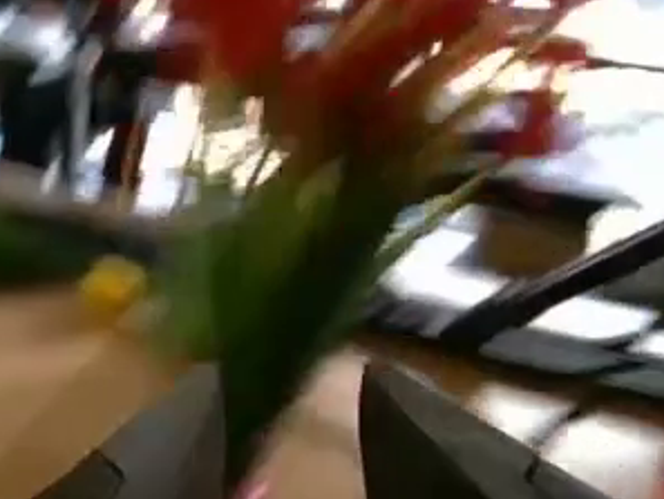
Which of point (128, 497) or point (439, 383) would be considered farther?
point (439, 383)

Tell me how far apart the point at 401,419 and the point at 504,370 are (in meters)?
0.520

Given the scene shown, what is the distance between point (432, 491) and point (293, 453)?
0.377 meters

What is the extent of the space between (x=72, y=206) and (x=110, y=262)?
0.122 meters

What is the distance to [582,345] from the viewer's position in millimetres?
614

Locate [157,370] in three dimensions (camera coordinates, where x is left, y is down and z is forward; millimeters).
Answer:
(122, 84, 491)

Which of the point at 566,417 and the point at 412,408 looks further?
the point at 566,417

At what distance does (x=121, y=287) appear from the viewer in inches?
21.41

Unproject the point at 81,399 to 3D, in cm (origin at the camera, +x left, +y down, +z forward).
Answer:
(15.9, 9.5, 44.0)

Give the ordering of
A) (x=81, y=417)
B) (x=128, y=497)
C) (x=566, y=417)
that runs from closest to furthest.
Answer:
(x=128, y=497), (x=81, y=417), (x=566, y=417)

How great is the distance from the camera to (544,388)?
0.577m

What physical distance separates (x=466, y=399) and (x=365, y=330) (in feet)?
0.350

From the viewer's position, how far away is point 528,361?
58.9 cm

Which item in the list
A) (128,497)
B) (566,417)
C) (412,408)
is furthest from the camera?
(566,417)

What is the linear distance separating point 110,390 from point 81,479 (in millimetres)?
413

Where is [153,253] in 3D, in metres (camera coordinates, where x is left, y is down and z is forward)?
(0.160, 0.004, 0.630)

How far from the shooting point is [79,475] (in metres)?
0.069

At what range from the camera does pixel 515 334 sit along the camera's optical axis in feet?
2.003

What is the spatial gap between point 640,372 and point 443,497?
1.861ft

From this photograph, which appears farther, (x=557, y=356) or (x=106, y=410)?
(x=557, y=356)

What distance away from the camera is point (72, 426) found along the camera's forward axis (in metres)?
0.414

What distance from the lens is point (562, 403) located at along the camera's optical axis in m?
0.561

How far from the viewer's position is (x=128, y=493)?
6.5cm
